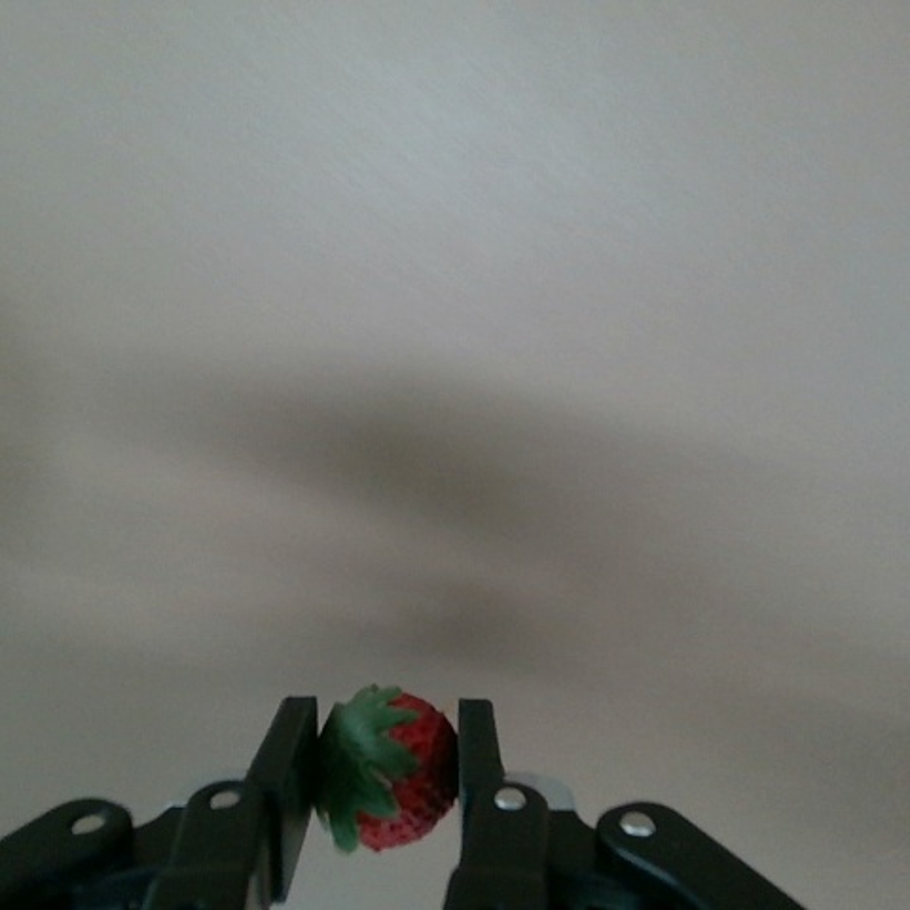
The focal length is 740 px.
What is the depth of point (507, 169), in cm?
23.1
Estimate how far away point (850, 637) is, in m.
0.268
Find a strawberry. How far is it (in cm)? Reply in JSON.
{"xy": [389, 747], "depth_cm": 14.1}
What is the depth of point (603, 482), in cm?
25.5
